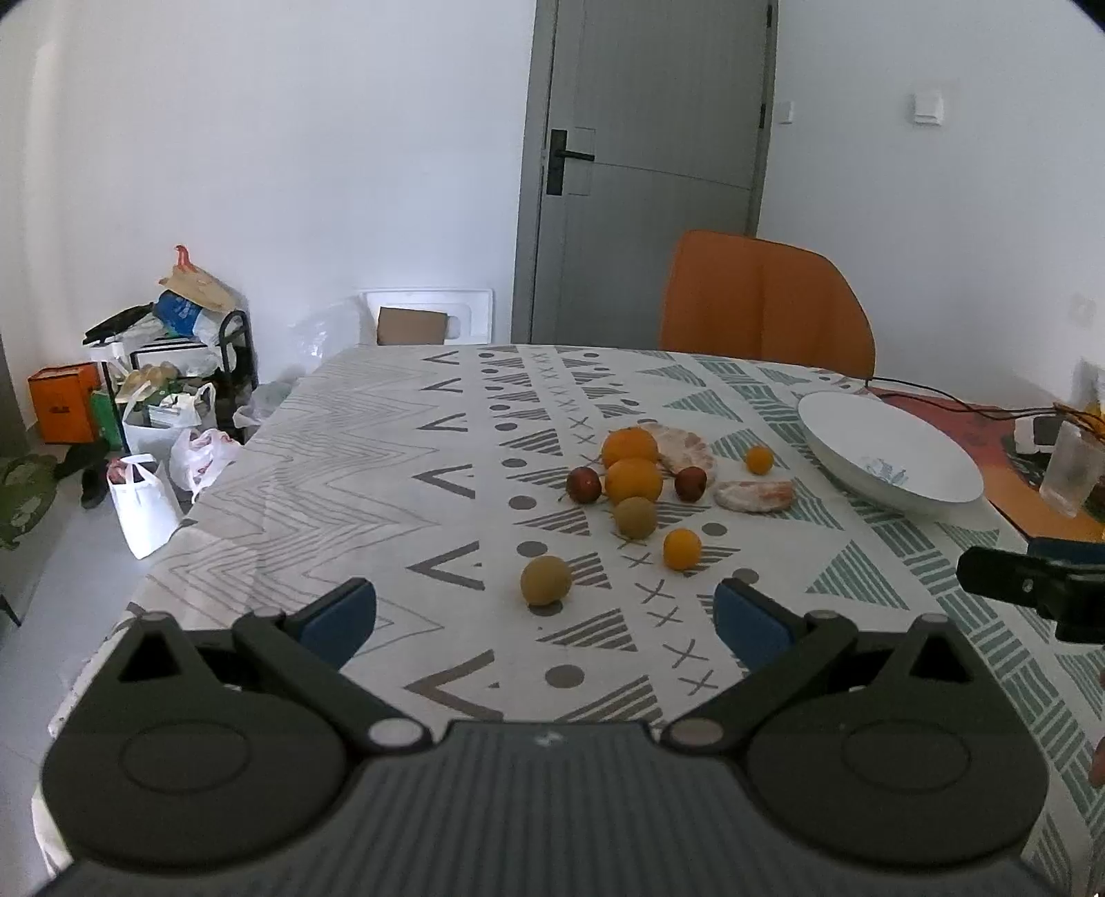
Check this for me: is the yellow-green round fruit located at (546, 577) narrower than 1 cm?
No.
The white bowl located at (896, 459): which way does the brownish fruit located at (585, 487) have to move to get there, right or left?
Right.
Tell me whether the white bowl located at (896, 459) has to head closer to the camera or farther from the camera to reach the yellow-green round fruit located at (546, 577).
Closer.
